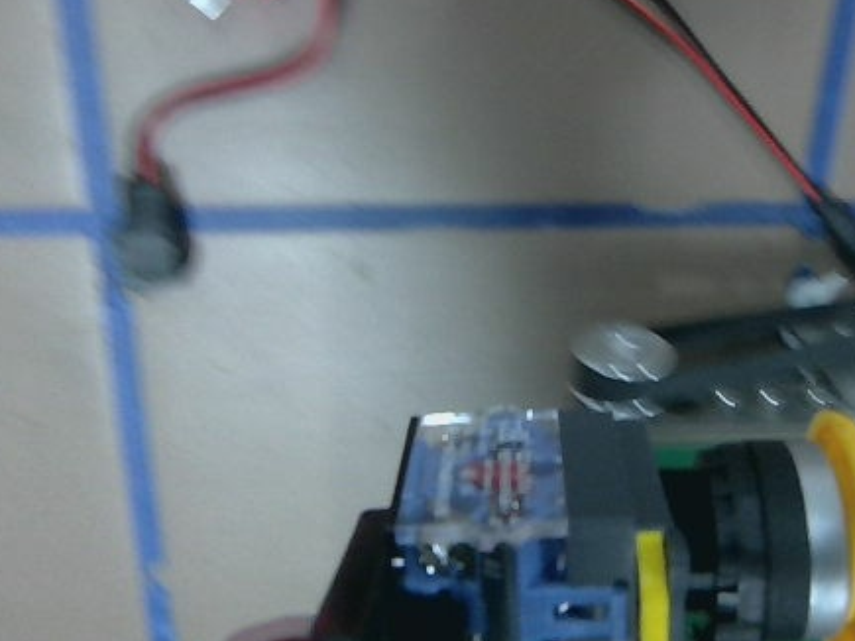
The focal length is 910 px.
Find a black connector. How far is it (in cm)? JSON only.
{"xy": [152, 238], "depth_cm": 28.8}
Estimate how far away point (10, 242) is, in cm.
29.7
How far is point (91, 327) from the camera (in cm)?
31.2
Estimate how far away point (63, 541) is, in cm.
34.5
